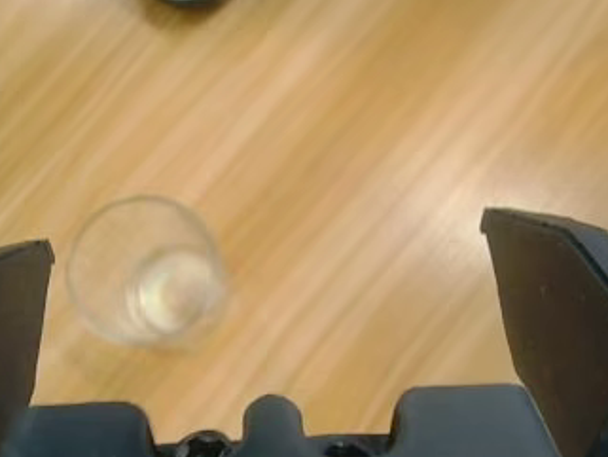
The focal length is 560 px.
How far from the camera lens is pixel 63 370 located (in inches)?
12.76

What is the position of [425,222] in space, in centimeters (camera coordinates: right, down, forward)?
(7.2, -0.3, 34.0)

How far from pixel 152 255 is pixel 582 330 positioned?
28.6 centimetres

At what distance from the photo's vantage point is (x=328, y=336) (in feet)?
1.064

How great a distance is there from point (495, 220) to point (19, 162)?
0.330m

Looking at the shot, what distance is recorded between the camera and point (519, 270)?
0.362ft

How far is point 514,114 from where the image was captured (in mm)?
356

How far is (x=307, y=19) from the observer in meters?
0.378

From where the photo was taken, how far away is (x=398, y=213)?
342mm

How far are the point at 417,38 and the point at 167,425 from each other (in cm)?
28.3

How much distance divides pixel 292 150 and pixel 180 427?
0.589 feet

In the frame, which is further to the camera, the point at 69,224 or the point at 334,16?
the point at 334,16

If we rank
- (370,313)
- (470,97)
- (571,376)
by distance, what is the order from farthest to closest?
(470,97), (370,313), (571,376)

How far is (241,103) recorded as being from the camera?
365 mm

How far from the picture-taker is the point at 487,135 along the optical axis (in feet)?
1.158

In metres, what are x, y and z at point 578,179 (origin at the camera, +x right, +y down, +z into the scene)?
(0.162, -0.028, 0.344)

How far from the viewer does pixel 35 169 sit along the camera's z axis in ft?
1.174

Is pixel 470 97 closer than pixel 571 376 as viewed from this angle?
No

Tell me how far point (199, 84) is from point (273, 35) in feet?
0.189

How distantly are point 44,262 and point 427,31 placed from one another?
318 millimetres

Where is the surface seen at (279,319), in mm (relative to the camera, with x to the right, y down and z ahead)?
(-15, 54, 328)

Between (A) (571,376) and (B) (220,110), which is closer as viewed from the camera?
(A) (571,376)

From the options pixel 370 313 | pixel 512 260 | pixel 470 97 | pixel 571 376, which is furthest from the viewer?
pixel 470 97
